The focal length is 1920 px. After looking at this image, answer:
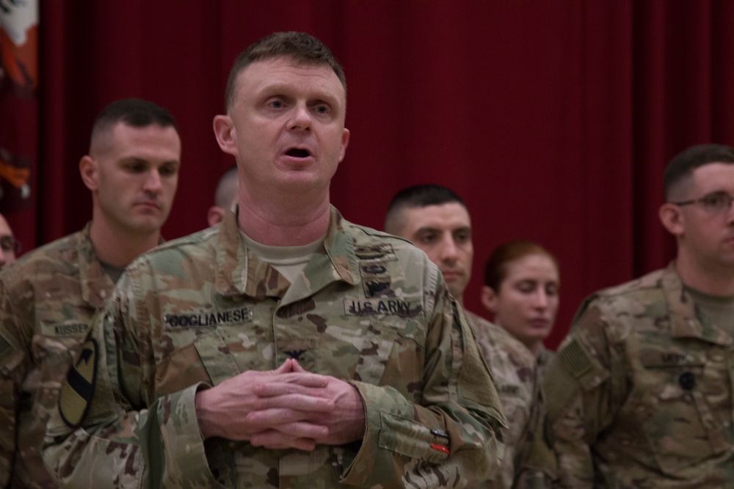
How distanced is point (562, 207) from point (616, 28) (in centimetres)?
87

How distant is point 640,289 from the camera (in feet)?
20.9

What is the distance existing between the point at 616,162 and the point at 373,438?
19.2ft

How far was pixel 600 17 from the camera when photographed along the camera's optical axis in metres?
8.93

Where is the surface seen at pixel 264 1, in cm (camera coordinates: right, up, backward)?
(-44, 104, -817)

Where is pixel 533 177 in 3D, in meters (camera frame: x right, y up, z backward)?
(0.78, 0.31, -8.98)

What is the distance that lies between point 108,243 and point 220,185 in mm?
1276

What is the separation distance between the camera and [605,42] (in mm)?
8969

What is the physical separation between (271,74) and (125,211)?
2.29m

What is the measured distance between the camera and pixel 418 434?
129 inches

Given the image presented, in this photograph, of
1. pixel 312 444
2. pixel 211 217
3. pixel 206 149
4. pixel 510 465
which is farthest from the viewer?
pixel 206 149

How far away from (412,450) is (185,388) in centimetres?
42

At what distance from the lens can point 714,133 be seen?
932cm

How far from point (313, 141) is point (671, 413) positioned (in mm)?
2809

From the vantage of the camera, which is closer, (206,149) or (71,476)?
(71,476)

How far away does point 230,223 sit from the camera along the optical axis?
3686 millimetres

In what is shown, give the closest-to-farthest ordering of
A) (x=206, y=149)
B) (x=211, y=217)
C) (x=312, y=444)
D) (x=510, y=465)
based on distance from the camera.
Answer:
(x=312, y=444) < (x=510, y=465) < (x=211, y=217) < (x=206, y=149)

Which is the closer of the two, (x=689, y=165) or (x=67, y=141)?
(x=689, y=165)

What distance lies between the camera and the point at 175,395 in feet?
10.6

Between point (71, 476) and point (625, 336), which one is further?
point (625, 336)

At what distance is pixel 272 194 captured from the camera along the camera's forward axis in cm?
352

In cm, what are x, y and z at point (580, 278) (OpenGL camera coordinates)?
(100, -16, -898)

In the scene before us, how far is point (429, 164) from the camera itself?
8445 mm
